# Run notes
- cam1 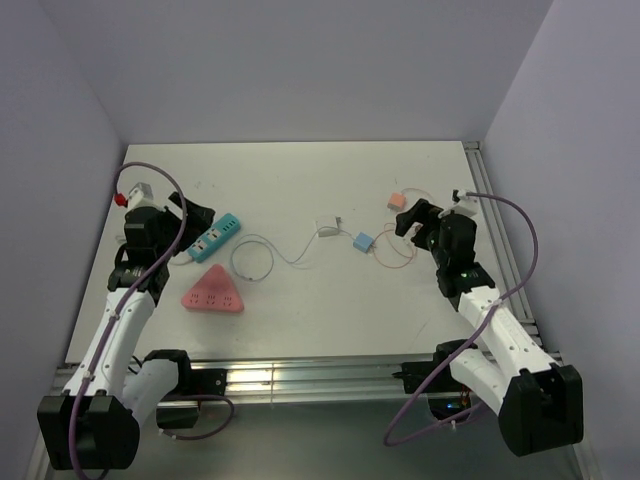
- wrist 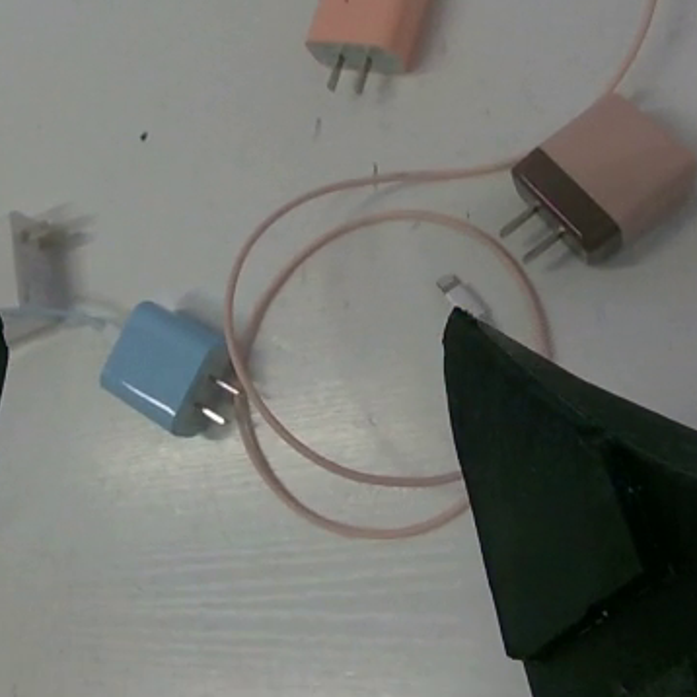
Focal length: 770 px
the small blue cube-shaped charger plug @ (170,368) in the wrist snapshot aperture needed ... 0.050 m
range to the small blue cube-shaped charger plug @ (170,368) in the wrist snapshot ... 0.306 m
